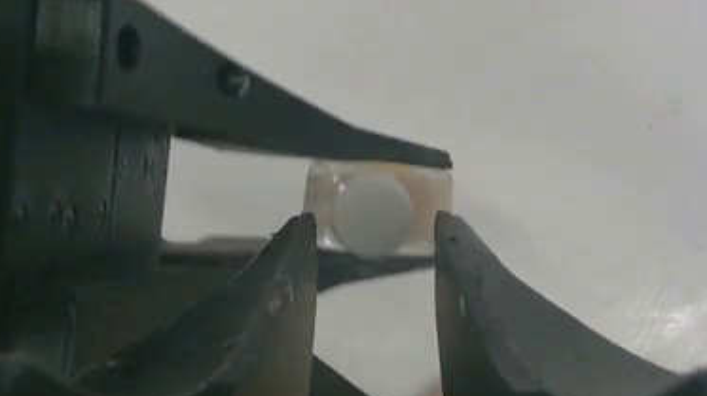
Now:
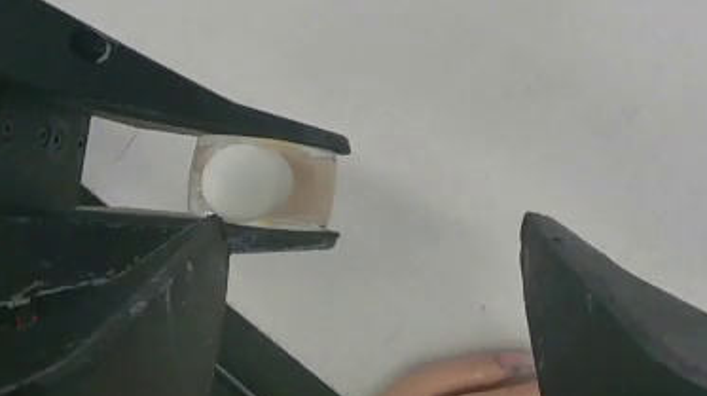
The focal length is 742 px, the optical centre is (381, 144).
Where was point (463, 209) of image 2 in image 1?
[502, 210]
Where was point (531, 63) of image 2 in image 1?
[569, 58]
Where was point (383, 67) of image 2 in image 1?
[413, 62]
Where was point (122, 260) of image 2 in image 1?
moved
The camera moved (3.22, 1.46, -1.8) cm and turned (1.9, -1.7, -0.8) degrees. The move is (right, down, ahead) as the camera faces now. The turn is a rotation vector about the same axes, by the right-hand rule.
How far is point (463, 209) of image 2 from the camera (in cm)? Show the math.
In image 1: (502, 210)
Lens distortion: small
Corrected for the turn = (502, 210) rotated by (-1.9, 1.7, 0.8) degrees = (524, 237)
Parallax in x = 524 - 463 = 61 px
Pixels from centre = 524 - 381 = 143 px
Depth = (focal length * move right - pixels from centre * move ahead) / parallax = (742 * 3.22 - 143 * (-1.8)) / 61 = (2389.24 - (-257.4)) / 61 = 2646.64 / 61 = 43.4 cm
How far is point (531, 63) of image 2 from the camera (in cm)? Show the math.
In image 1: (569, 58)
Lens distortion: small
Corrected for the turn = (569, 58) rotated by (-1.9, 1.7, 0.8) degrees = (593, 85)
Parallax in x = 593 - 531 = 62 px
Pixels from centre = 593 - 381 = 212 px
Depth = (focal length * move right - pixels from centre * move ahead) / parallax = (742 * 3.22 - 212 * (-1.8)) / 62 = (2389.24 - (-381.6)) / 62 = 2770.84 / 62 = 44.7 cm
